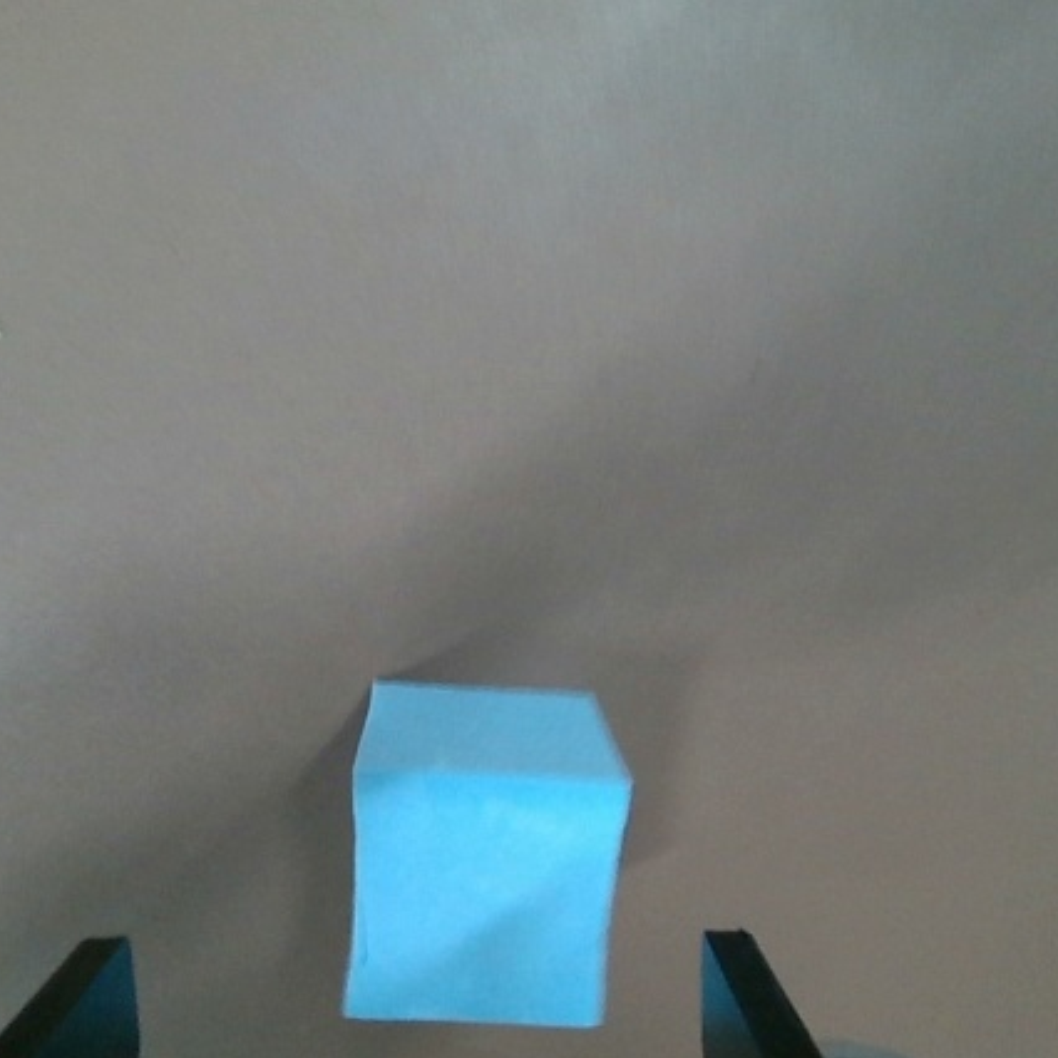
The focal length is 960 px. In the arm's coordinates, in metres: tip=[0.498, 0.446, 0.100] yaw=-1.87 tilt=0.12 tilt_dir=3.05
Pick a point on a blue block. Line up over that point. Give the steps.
Blue block: at (490, 793)
Spot straight below the gripper: (423, 870)
Gap right in the picture ≈ 0.014 m
Gap up in the picture ≈ 0.016 m
Picture right, in the arm's axes = (cos(yaw), sin(yaw)) = (cos(-1.87), sin(-1.87)) = (-0.295, -0.956)
Picture up, in the arm's axes = (-sin(yaw), cos(yaw)) = (0.956, -0.295)
Move = gap right × picture right + gap up × picture up = 0.014 × (-0.295, -0.956) + 0.016 × (0.956, -0.295) = (0.011, -0.018) m
Target = tip + move = (0.498, 0.446) + (0.011, -0.018) = (0.509, 0.428) m
Length of the move = √(0.011² + (-0.018)²) = 0.021 m
Lined up before the move (within 0.02 m)? 0.021 ≥ 0.02, so no
